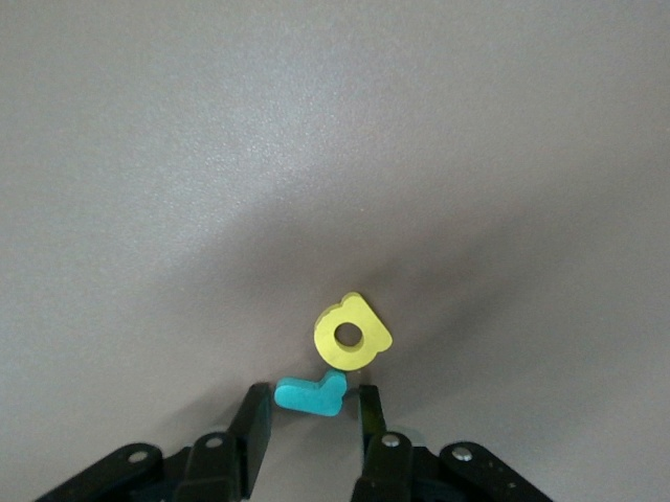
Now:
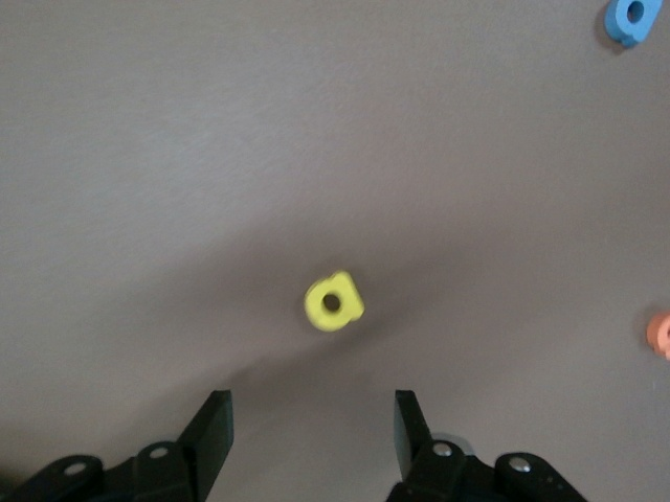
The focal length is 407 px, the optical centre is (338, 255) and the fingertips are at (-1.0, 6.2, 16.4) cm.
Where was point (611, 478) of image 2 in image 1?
out of view
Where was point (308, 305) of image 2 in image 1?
[318, 341]
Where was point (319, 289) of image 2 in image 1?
[328, 320]
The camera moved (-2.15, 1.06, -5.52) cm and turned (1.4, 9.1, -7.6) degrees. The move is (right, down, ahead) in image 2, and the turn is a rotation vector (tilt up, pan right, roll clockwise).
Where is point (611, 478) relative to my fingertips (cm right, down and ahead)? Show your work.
Same point in image 1: out of view, so can't triangulate
Depth by eye: about 25.2 cm
Right of the camera: about 17.1 cm
Down from the camera: about 14.0 cm
From the fingertips = (right, down, depth) - fingertips = (17.1, 14.0, 25.2) - (-1.0, 6.2, 16.4) = (18.1, 7.8, 8.8) cm
Would closing now pinch that exact spot? no
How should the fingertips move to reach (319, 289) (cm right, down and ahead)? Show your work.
Same point in image 1: (328, 320)
Lens distortion: small
Corrected for the turn = (328, 320) rotated by (-1.4, -9.1, 7.6) degrees = (253, 325)
Disparity in x = 253 - 319 = -66 px
Pixels from centre = 253 - 338 = -85 px
Depth = (focal length * move right - pixels from centre * move ahead) / disparity = (407 * (-2.15) - (-85) * (-5.52)) / (-66) = (-875.05 - 469.2) / (-66) = -1344.25 / (-66) = 20.4 cm
Right of the camera = (x - centre x) * depth / focal length = (319 - 338) * 20.4 / 407 = -1.0 cm
Down from the camera = (y - centre y) * depth / focal length = (289 - 255) * 20.4 / 407 = 1.7 cm
From the fingertips = (right, down, depth) - fingertips = (-1.0, 1.7, 20.4) - (-1.0, 6.2, 16.4) = (0.0, -4.5, 4.0) cm
Would closing now pinch that exact spot? no
